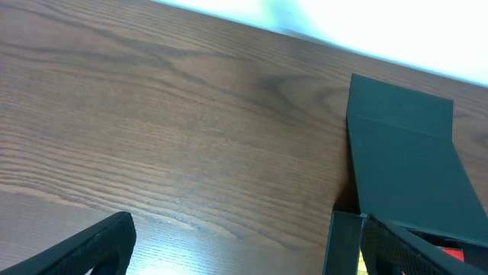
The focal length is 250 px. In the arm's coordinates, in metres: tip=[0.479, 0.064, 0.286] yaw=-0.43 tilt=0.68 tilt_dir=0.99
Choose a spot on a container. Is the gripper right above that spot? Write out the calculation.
Container: at (403, 153)
Spot straight below the gripper: (220, 200)
Gap right in the image ~ 0.293 m
Gap up in the image ~ 0.076 m
Image right, in the arm's axes = (cos(yaw), sin(yaw)) = (cos(-0.43), sin(-0.43)) = (0.909, -0.417)
Image up, in the arm's axes = (-sin(yaw), cos(yaw)) = (0.417, 0.909)
Move = gap right * image right + gap up * image up = 0.293 * (0.909, -0.417) + 0.076 * (0.417, 0.909) = (0.298, -0.053) m
Target = tip + move = (0.479, 0.064) + (0.298, -0.053) = (0.777, 0.011) m
Length of the move = sqrt(0.298**2 + (-0.053)**2) = 0.303 m
Lined up (within 0.02 m)? 0.303 >= 0.02, so no
